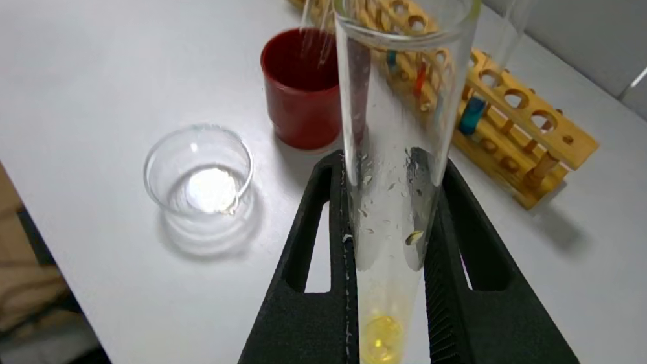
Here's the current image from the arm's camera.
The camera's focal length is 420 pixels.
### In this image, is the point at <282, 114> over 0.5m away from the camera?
No

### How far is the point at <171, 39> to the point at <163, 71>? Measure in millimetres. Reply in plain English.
As the crow flies, the point at <171, 39> to the point at <163, 71> is 50mm.

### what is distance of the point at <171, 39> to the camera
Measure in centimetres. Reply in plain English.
The camera is separated from the point at <171, 39> by 48.8cm.

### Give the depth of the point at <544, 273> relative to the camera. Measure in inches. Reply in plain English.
Seen from the camera, the point at <544, 273> lies at a depth of 14.5in.

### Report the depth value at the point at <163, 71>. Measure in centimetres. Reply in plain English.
In camera coordinates, the point at <163, 71> has a depth of 46.2cm.

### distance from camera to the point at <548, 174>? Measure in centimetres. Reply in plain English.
From where the picture was taken, the point at <548, 174> is about 40.3cm away.

